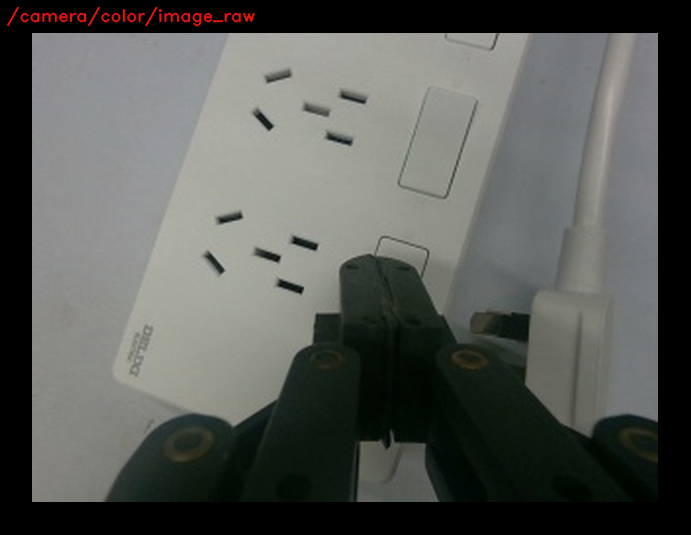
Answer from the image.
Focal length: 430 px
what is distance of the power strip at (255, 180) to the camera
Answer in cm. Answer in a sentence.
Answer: From the viewpoint of this photo, the power strip at (255, 180) is 12.1 cm away.
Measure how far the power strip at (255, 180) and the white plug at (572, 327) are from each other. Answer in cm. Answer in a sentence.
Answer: The Euclidean distance from the power strip at (255, 180) to the white plug at (572, 327) measures 9.1 cm.
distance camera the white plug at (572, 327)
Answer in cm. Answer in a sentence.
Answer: The estimated depth of the white plug at (572, 327) from the camera is 10.2 cm.
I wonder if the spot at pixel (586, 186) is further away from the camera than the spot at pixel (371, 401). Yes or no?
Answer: Yes.
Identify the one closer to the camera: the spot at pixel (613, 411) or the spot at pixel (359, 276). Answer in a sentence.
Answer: The nearer to the camera, of the spot at pixel (613, 411) and the spot at pixel (359, 276), is the spot at pixel (359, 276).
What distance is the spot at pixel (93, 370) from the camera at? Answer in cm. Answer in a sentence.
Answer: The spot at pixel (93, 370) sits 14.9 cm from the camera.
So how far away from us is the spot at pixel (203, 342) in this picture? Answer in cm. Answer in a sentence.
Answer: The camera depth at the spot at pixel (203, 342) is 12.0 cm.
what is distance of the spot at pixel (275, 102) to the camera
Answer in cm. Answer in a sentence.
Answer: The camera sees the spot at pixel (275, 102) at a depth of 12.3 cm.
